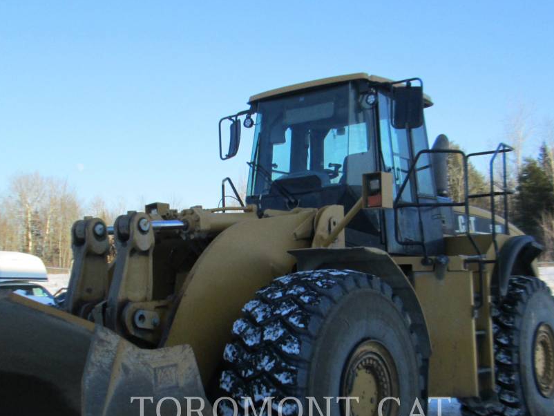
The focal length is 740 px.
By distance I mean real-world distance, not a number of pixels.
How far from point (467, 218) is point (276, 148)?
1.59m

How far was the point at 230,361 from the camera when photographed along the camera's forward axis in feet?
12.2

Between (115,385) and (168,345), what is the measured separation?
110cm

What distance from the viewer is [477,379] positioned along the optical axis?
17.6 ft

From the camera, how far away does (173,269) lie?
188 inches

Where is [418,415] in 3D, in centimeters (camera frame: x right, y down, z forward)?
(85, 125, 443)

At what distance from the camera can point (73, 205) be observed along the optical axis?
1907 inches

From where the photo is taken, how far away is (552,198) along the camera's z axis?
3339 cm

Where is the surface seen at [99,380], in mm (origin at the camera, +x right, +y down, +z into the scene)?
(-652, 635, 2704)

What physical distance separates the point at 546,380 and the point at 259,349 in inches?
151

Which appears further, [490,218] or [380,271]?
[490,218]

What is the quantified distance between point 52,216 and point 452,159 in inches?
1778

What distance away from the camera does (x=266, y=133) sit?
239 inches

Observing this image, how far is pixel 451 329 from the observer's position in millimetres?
5318

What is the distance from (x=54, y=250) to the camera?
1764 inches

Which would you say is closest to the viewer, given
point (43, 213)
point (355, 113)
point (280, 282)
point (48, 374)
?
point (48, 374)

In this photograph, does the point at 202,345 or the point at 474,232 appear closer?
the point at 202,345

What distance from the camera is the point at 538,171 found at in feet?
112

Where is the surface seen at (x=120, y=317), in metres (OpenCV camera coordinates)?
(-0.80, 0.56, 3.77)

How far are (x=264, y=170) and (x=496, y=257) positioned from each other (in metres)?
2.01

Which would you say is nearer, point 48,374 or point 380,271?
point 48,374

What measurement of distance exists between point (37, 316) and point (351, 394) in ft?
6.28

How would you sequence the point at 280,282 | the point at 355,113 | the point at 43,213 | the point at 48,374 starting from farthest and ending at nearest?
the point at 43,213, the point at 355,113, the point at 280,282, the point at 48,374
